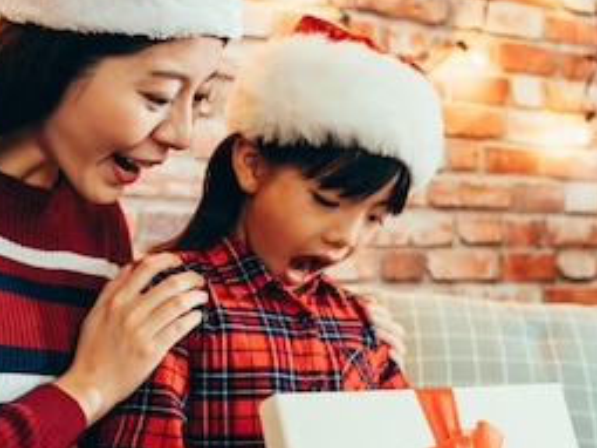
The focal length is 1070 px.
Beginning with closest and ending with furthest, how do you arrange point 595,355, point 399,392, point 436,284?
point 399,392 < point 595,355 < point 436,284

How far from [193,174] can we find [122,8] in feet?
3.37

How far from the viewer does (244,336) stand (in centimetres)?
123

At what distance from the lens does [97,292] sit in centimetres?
125

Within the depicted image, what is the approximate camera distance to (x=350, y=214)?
1.26 meters

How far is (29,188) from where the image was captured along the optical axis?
1173 millimetres

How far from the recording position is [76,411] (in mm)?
1061

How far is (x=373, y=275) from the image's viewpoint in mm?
2401

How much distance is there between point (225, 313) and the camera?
48.4 inches

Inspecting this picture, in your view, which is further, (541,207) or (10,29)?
(541,207)

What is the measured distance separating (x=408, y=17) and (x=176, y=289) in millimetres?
1451

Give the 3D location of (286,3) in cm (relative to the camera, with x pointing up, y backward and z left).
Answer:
(45, -226, 3)

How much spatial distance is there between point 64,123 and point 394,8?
4.70 feet

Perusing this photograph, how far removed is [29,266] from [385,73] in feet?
1.56

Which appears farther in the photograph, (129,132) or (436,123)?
(436,123)

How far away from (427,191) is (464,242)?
6.8 inches

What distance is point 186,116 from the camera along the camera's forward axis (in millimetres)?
1180

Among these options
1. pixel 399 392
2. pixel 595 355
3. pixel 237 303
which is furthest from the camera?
pixel 595 355

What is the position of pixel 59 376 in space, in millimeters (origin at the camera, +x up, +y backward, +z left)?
(-165, -1141, 259)

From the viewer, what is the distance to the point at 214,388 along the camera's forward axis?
1195 mm

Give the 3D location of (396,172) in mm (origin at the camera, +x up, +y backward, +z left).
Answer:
(59, -1280, -114)

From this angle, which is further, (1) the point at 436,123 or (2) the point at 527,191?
(2) the point at 527,191

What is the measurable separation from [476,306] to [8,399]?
94cm
